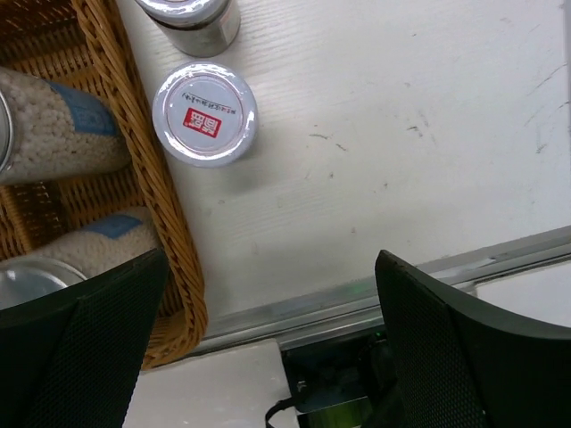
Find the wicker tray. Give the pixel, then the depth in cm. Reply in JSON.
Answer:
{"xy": [174, 241], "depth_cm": 25.0}

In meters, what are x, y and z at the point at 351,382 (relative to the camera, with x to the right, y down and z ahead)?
(0.067, 0.166, 0.355)

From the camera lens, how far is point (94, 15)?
8.49 inches

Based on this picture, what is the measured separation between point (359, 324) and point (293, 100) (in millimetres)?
221

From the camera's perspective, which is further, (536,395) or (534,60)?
(534,60)

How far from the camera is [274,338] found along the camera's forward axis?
0.34 metres

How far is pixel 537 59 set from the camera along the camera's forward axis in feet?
0.99

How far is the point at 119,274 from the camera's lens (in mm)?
114

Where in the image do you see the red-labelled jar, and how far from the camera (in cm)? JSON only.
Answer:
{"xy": [204, 113], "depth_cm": 20.2}

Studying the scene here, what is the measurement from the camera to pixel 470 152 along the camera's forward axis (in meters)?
0.32

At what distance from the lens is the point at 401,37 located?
0.29 meters

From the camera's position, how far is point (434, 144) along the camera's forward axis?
1.024 ft

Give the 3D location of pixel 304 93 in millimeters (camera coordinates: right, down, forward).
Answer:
(16, -106, 294)

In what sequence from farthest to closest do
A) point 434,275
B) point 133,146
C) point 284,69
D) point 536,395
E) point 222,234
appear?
1. point 434,275
2. point 222,234
3. point 284,69
4. point 133,146
5. point 536,395

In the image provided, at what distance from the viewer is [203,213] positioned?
309mm

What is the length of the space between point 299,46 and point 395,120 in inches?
4.08

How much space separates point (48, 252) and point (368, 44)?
274mm

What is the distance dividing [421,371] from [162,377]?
30.5cm

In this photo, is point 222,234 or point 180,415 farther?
point 180,415
